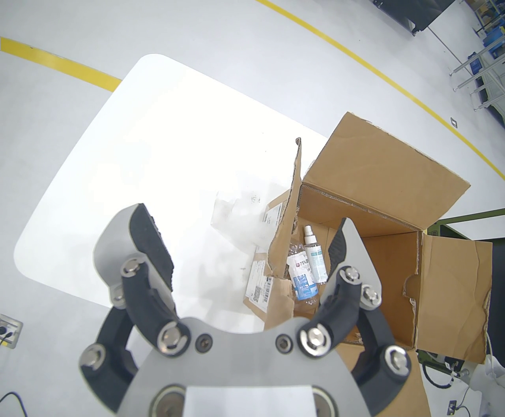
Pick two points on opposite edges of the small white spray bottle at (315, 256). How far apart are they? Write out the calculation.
Real size ≈ 13.6 cm
Edges: (306, 225), (323, 283)
Size in pixels = √((323 - 306)² + (283 - 225)²) = 60 px
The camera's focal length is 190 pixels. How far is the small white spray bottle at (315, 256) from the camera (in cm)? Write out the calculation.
Depth = focal length × real size / size in pixels = 190 × 13.6 / 60 = 43.1 cm
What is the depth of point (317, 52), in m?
1.623
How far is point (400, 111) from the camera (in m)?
1.824
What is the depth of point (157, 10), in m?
1.239
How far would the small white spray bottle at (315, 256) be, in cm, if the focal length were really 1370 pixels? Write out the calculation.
Depth = focal length × real size / size in pixels = 1370 × 13.6 / 60 = 310.5 cm
